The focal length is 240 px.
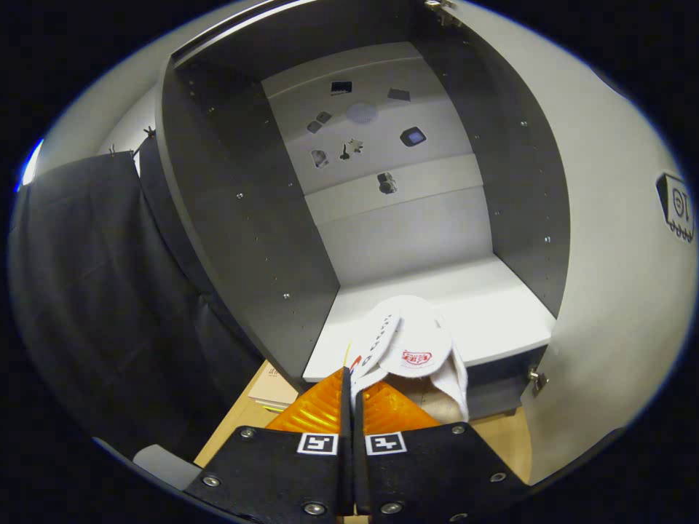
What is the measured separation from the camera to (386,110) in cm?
35.6

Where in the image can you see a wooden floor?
[507,436]

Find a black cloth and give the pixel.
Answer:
(99, 291)

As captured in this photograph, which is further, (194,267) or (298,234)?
(194,267)

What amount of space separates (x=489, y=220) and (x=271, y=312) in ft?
1.364

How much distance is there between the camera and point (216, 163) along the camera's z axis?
0.228m

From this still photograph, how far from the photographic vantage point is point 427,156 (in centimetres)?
38.0

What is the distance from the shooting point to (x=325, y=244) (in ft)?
1.553

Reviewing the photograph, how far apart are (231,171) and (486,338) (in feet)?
1.265

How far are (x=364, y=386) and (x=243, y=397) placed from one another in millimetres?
756

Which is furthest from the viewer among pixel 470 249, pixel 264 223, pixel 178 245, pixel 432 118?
pixel 178 245

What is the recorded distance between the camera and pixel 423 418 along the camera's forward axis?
0.257ft

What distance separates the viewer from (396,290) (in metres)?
0.412

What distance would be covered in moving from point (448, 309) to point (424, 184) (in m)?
0.255

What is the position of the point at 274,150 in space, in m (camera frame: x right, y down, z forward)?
(-0.132, -0.229, 0.367)

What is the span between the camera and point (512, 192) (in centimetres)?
26.5

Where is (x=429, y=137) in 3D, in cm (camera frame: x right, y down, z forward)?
(14.4, -26.5, 36.4)

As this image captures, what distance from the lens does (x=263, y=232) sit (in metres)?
0.294

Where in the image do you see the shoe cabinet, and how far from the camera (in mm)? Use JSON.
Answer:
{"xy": [244, 218], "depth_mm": 262}

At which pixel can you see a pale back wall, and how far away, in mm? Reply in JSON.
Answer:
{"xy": [391, 167], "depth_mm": 401}
